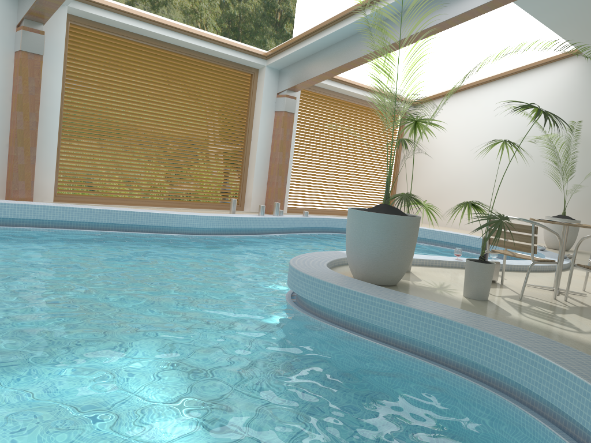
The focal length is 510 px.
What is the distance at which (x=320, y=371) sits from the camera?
9.97 ft

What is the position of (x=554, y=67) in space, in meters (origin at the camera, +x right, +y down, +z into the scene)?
(5.84, -3.48, 11.54)

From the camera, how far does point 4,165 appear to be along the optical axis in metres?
7.57

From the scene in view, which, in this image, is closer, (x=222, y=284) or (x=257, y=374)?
(x=257, y=374)

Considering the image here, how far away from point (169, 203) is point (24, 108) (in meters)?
3.11

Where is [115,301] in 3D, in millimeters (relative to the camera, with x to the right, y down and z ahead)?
(-1405, 629, 3999)

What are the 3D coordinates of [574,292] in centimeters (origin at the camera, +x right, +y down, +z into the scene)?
(287, 73, 526)

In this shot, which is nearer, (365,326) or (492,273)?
(365,326)

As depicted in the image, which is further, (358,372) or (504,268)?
(504,268)

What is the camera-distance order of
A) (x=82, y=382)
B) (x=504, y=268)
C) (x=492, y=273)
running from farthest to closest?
1. (x=504, y=268)
2. (x=492, y=273)
3. (x=82, y=382)

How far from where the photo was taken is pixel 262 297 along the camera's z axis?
4685 millimetres

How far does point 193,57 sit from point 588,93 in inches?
328

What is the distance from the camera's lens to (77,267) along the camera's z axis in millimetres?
5036

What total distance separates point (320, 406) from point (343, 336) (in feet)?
4.04

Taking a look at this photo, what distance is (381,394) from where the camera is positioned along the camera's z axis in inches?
111

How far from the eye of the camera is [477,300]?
4.39 m

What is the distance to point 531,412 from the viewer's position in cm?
278

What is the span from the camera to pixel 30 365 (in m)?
2.66

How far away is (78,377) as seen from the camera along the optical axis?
2588 mm

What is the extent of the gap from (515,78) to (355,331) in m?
10.4

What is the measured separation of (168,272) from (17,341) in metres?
2.34

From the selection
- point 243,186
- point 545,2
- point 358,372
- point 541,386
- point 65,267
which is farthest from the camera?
point 243,186

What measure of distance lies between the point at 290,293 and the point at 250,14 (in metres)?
18.3
